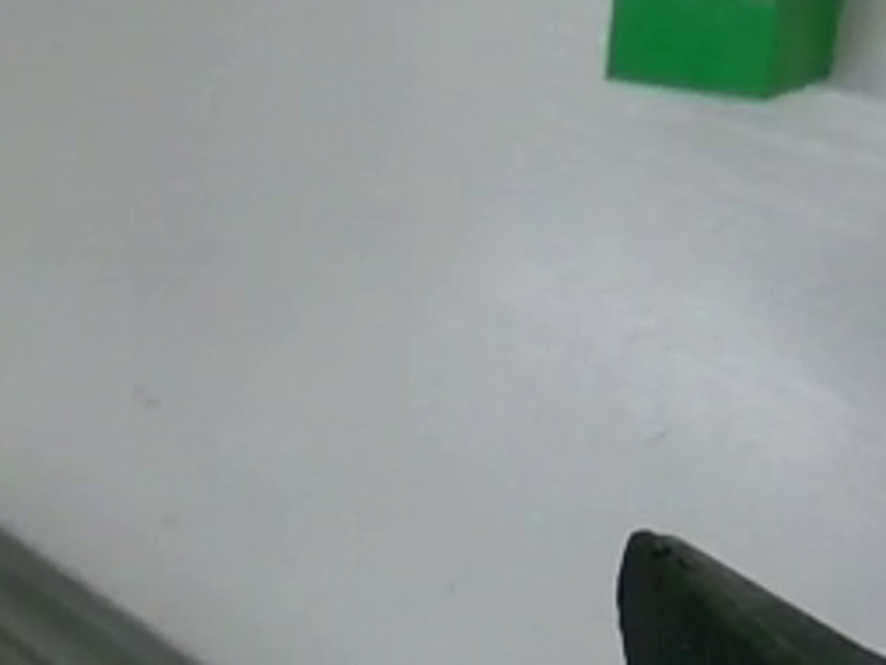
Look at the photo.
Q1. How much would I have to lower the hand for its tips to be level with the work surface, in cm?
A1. 17.5 centimeters

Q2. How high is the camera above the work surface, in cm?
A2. 27.0 centimeters

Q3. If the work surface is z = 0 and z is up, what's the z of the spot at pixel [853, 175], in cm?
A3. 0.0 centimeters

